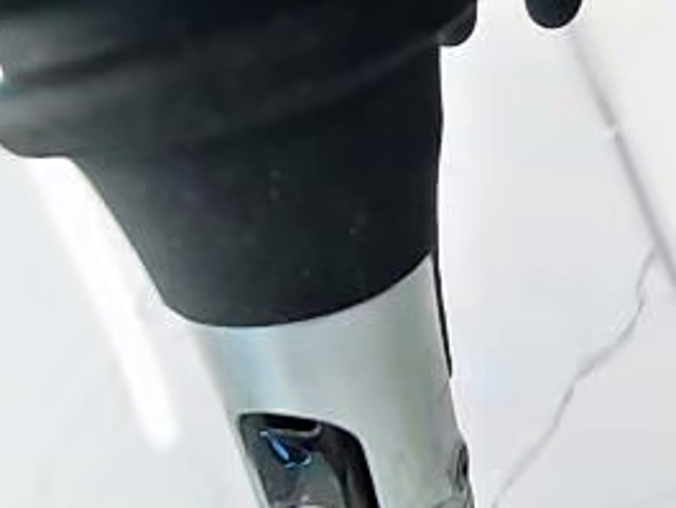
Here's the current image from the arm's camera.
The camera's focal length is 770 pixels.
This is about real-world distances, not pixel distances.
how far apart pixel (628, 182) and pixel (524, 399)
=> 233mm.
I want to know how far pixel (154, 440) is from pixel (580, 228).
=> 477mm.
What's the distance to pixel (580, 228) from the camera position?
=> 730mm.
